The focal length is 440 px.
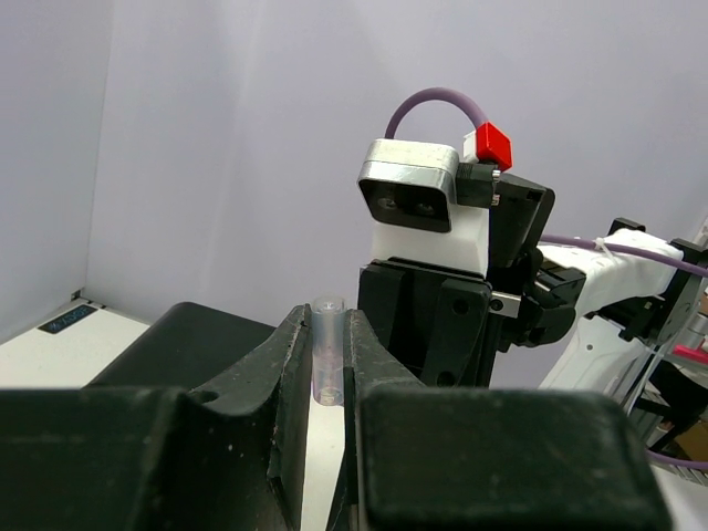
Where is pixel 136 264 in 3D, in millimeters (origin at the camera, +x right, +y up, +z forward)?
(-411, 9, 850)

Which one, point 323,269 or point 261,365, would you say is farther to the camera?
point 323,269

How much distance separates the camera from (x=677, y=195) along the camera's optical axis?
672mm

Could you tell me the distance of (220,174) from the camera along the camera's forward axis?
76.9 cm

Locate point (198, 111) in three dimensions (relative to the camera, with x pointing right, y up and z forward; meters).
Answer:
(-0.252, 0.272, 0.741)

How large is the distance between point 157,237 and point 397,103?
1.656 feet

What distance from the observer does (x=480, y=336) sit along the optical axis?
200 millimetres

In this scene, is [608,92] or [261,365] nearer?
[261,365]

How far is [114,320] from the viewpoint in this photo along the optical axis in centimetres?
79.9

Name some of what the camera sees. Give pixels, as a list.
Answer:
- upright clear cap [328, 354]

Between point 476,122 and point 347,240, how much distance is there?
1.853 ft

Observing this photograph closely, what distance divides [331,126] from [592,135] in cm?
40.8

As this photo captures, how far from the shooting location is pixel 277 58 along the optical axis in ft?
2.276

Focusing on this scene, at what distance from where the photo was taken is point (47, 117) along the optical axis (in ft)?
2.155

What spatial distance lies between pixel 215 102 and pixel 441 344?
678 millimetres

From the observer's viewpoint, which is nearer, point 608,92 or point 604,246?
point 604,246

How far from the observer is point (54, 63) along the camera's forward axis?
63.9cm

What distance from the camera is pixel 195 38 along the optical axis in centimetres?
70.3
